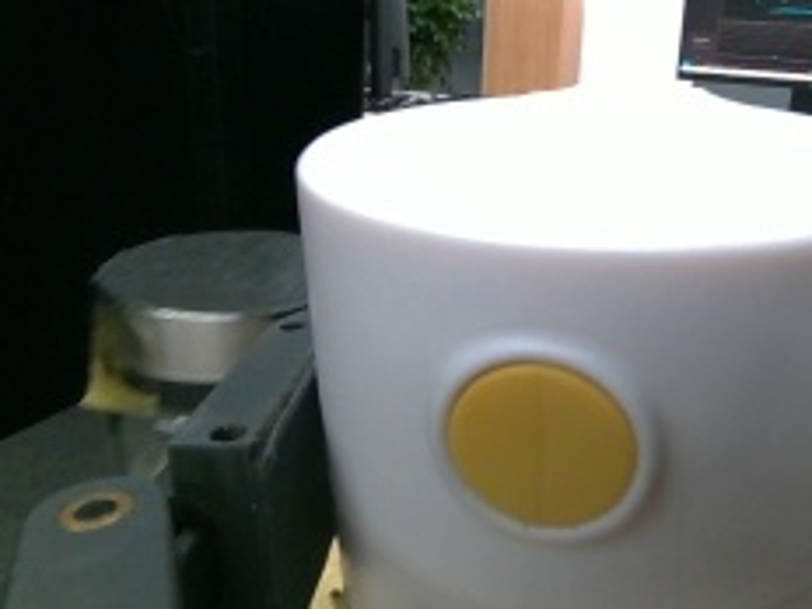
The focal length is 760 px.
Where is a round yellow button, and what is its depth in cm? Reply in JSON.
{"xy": [540, 439], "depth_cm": 4.7}
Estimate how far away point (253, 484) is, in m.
0.066
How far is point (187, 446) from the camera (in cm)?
6.6
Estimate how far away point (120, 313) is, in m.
0.140
